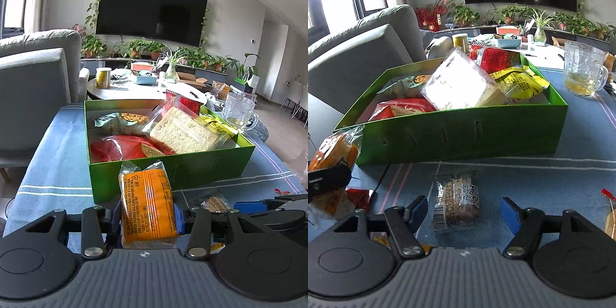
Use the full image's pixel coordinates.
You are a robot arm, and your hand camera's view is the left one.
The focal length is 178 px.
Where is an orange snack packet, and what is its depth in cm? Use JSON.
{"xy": [148, 206], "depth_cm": 12.7}
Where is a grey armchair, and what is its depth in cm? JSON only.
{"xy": [15, 95], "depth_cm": 43.8}
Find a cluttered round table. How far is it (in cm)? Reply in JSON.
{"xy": [135, 89], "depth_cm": 98.1}
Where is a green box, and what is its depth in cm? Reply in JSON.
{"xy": [192, 166], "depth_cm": 24.3}
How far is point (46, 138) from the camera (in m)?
0.334
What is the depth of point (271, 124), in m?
2.309
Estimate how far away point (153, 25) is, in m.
2.017
